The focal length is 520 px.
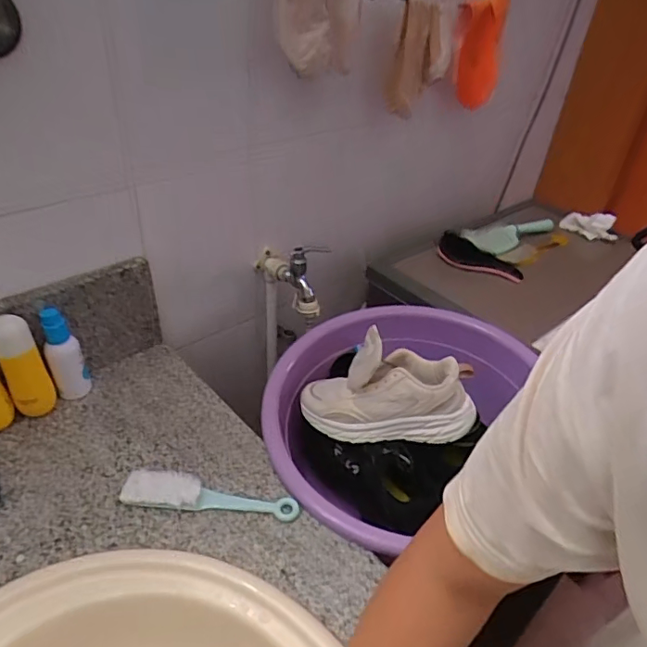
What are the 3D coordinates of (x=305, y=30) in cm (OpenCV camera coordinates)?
(-2.4, -38.3, 67.5)

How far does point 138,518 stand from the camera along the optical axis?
1.955 ft

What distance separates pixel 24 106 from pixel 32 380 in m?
0.508

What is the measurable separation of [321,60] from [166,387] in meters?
0.516

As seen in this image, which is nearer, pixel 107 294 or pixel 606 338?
pixel 606 338

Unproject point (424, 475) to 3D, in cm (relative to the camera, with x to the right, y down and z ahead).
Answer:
(14.9, 22.3, 76.0)

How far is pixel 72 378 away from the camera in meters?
0.721

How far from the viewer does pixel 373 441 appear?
0.733 meters

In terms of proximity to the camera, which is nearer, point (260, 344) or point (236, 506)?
point (236, 506)

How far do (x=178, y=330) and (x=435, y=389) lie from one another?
0.482m

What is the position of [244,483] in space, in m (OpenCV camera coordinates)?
(-0.098, 0.198, 0.641)

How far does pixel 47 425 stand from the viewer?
0.694m

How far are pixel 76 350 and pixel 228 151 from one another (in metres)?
0.394

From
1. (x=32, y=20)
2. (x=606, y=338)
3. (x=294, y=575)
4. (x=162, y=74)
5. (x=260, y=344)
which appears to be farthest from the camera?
(x=260, y=344)

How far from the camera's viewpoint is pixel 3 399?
66.8cm

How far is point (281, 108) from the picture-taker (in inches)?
30.54

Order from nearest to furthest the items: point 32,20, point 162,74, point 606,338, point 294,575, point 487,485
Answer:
point 606,338
point 487,485
point 294,575
point 32,20
point 162,74

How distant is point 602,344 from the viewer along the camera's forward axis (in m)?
0.247

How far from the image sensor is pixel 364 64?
882 millimetres

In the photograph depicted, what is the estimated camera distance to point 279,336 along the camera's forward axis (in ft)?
3.402

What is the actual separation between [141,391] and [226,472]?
19.4cm

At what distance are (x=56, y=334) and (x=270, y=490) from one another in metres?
0.349
